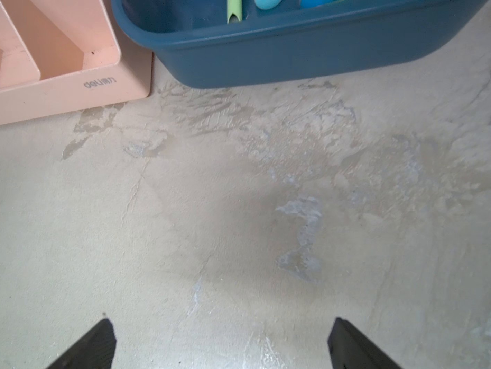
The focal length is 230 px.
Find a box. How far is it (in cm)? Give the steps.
Pixel: (291, 53)
Opposite edges: (138, 44), (444, 44)
Size in pixels = 444 − 138 = 306 px
Real size ≈ 19.7 cm
Depth = focal length × real size / size in pixels = 230 × 19.7 / 306 = 14.8 cm
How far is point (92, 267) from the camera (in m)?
0.214
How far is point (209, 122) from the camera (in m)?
0.210
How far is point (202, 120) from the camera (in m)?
0.212
